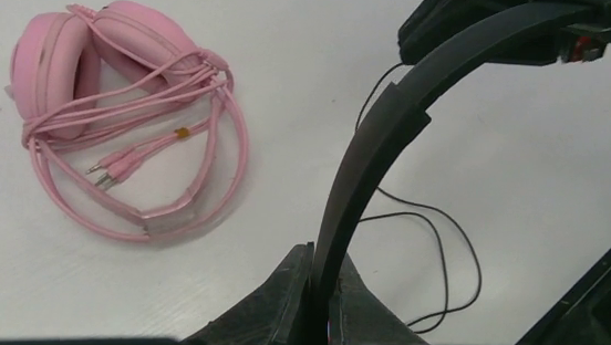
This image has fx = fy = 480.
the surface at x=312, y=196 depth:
0.49m
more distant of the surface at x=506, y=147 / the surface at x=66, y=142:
the surface at x=506, y=147
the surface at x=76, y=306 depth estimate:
0.41m
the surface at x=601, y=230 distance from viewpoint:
0.54m
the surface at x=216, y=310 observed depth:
0.43m
